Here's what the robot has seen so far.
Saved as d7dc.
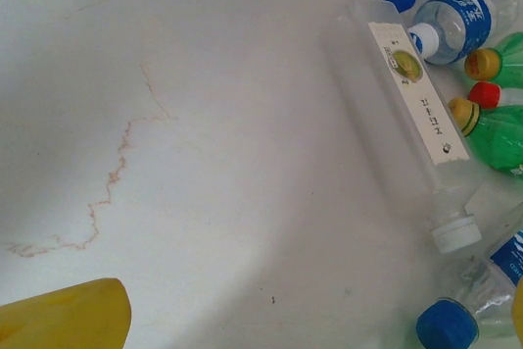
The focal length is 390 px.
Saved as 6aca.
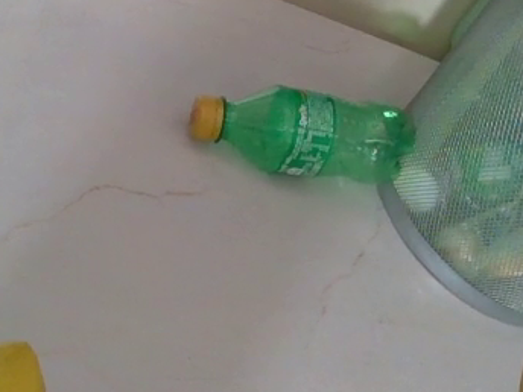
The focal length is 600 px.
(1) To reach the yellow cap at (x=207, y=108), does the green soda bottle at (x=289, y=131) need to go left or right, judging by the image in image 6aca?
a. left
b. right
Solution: a
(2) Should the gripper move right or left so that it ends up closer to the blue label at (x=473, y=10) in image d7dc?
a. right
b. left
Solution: a
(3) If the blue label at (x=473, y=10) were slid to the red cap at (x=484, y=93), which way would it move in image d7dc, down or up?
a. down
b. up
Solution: a
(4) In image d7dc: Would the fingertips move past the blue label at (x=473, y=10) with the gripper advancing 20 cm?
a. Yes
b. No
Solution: b
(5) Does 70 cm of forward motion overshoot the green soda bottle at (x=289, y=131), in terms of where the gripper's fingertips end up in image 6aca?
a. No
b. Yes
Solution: b
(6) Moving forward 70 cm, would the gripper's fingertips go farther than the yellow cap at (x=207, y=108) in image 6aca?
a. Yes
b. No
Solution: a
